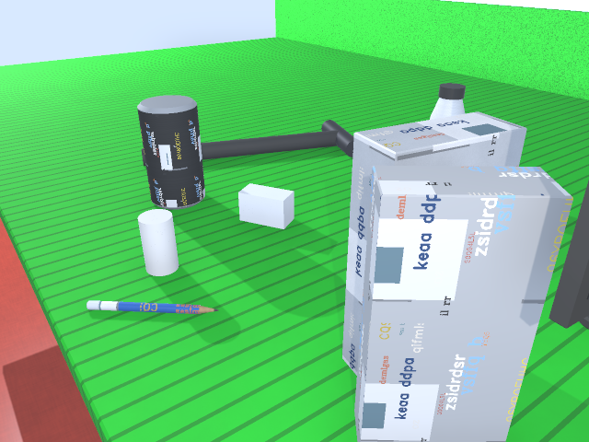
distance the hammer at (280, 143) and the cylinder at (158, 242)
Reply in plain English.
Approximately 34.3cm.

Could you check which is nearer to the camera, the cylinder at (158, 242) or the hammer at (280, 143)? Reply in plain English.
Closer: the cylinder

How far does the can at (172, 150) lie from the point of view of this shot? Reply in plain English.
It's about 56.4cm away.

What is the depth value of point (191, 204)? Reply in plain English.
About 60.3cm.

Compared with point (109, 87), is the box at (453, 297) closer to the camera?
Yes.

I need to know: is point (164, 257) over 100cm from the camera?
No.

